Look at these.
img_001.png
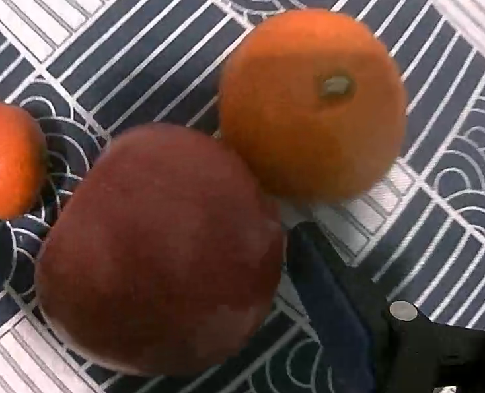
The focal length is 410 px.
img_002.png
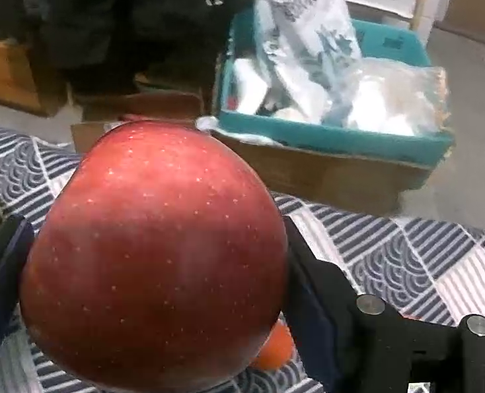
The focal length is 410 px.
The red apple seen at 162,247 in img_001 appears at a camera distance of 8 cm.
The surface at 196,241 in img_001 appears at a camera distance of 8 cm.
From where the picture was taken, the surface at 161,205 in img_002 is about 7 cm away.
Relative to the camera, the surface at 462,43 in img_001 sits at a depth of 16 cm.
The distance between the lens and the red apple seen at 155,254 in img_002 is 7 cm.
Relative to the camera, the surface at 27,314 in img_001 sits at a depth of 14 cm.
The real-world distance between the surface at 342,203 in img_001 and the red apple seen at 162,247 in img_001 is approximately 9 cm.
